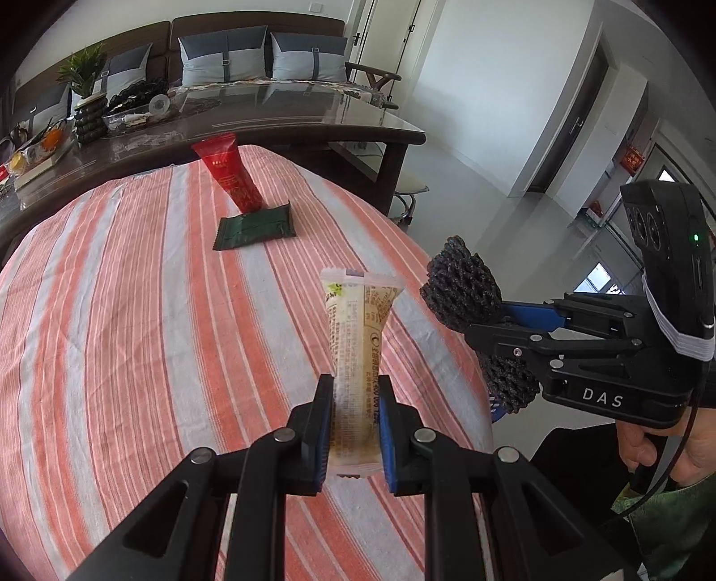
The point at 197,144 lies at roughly 17.5 centimeters from the camera.
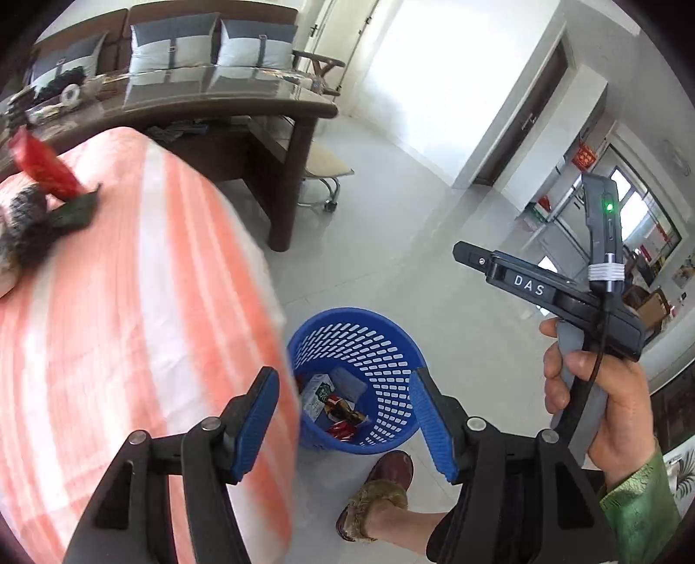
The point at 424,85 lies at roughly 163.0 centimeters from the camera.
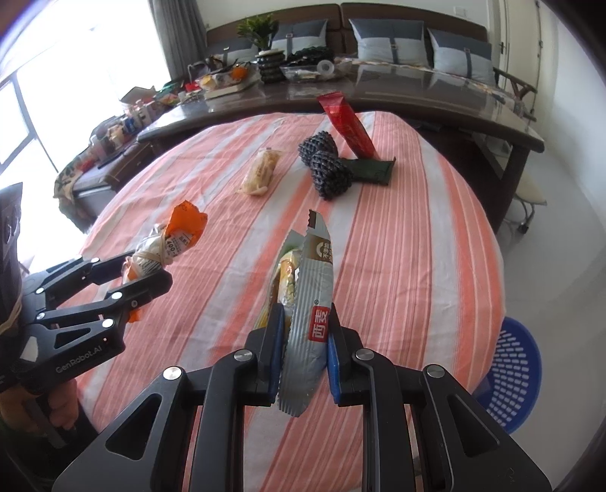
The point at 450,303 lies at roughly 16.2 centimeters from the camera.
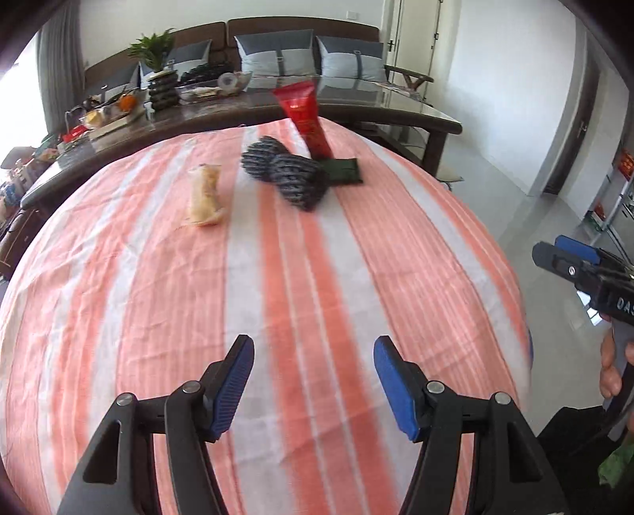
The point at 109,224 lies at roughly 20.5 centimeters from the camera.
